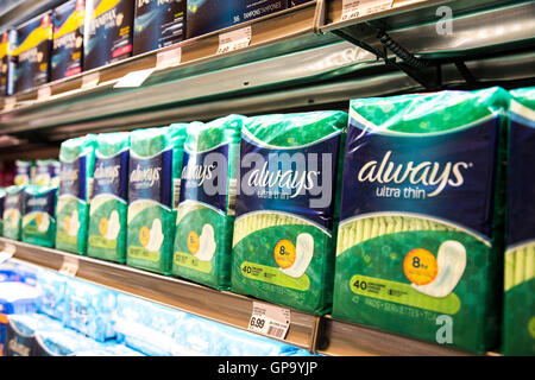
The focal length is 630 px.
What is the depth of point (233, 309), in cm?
68.8
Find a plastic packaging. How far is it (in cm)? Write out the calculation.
Position in the image: (289, 208)
Endpoints: (282, 303), (296, 115)
Span in the image = √((296 - 282)² + (303 - 115)²) = 189 px
True span ≈ 19.3 cm
Distance from the camera = focal length × true span / span in the image = 630 × 19.3 / 189 = 64.3 cm
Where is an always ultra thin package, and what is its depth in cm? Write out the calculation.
Position in the image: (423, 216)
Endpoints: (419, 337), (428, 95)
Span in the image = √((428 - 419)² + (337 - 95)²) = 242 px
True span ≈ 21.2 cm
Distance from the camera = focal length × true span / span in the image = 630 × 21.2 / 242 = 55.2 cm
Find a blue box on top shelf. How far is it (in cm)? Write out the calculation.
Position in the image: (33, 52)
Endpoints: (25, 90), (41, 14)
Span in the image = √((41 - 25)² + (90 - 14)²) = 78 px
True span ≈ 15.4 cm
Distance from the camera = focal length × true span / span in the image = 630 × 15.4 / 78 = 124.4 cm
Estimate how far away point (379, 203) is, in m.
0.579
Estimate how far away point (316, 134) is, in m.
0.635
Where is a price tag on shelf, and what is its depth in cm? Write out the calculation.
Position in the image: (270, 321)
Endpoints: (251, 315), (289, 327)
Span in the image = √((289 - 251)² + (327 - 315)²) = 40 px
True span ≈ 4.1 cm
Distance from the camera = focal length × true span / span in the image = 630 × 4.1 / 40 = 64.6 cm
